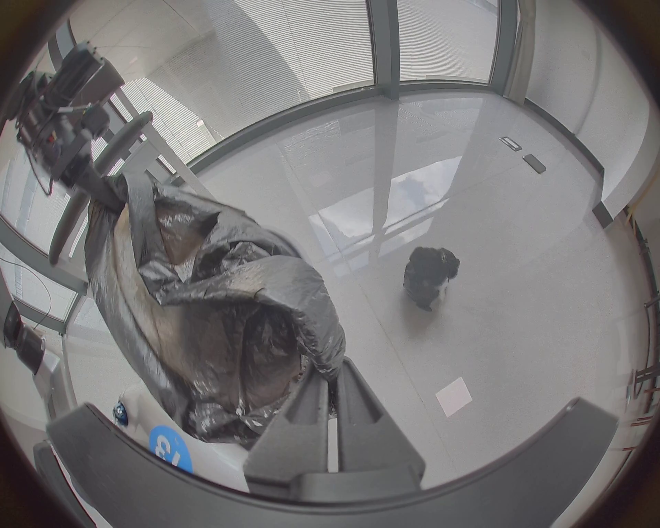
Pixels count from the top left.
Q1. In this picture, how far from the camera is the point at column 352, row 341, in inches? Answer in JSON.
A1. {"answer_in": 15.0}

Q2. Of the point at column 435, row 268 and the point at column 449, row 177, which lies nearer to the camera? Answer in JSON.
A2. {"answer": "point at column 435, row 268"}

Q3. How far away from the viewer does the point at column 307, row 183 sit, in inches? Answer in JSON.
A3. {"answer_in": 24.1}

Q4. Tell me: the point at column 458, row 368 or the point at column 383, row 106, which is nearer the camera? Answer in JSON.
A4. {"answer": "point at column 458, row 368"}

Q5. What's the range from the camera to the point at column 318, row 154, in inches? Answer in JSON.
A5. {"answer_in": 26.6}

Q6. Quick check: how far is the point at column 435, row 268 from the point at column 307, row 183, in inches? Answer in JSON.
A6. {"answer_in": 20.6}

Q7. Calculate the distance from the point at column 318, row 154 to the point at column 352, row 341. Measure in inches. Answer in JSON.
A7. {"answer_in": 27.8}

